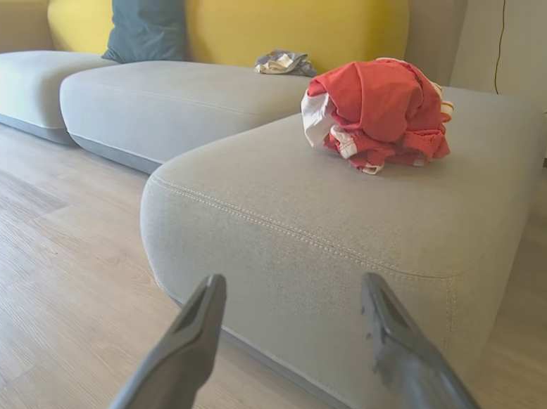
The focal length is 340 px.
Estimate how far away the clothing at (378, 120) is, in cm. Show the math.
True span ≈ 13.7 cm
Opposite edges: (369, 61), (385, 161)
Apparent span = √((385 − 369)² + (161 − 61)²) = 101 px
Depth = focal length × true span / apparent span = 340 × 13.7 / 101 = 46.1 cm
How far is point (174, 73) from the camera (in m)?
1.204
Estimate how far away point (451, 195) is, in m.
0.454
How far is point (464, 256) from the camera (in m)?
0.385
